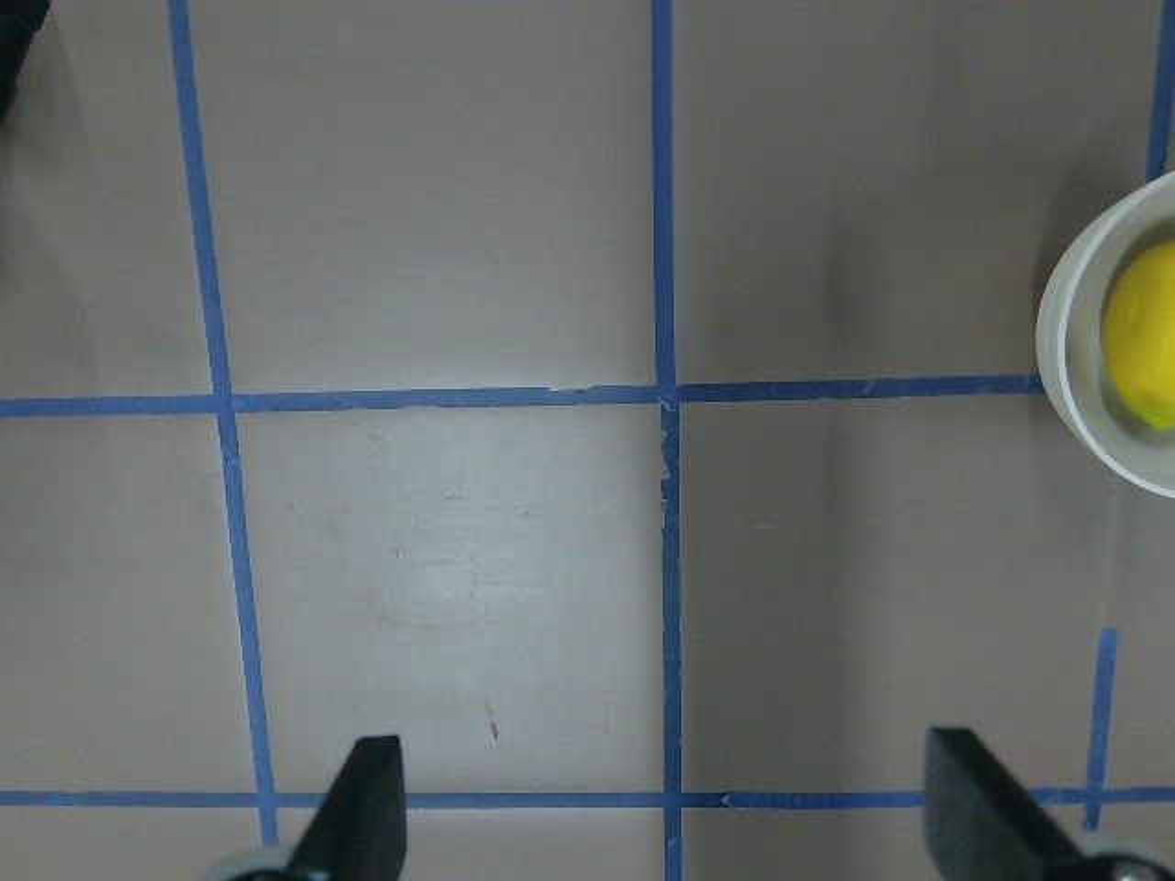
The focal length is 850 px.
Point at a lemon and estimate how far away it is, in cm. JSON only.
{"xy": [1141, 311], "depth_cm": 38.6}
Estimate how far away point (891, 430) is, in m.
0.446
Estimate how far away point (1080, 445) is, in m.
0.445
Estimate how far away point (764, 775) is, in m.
0.487
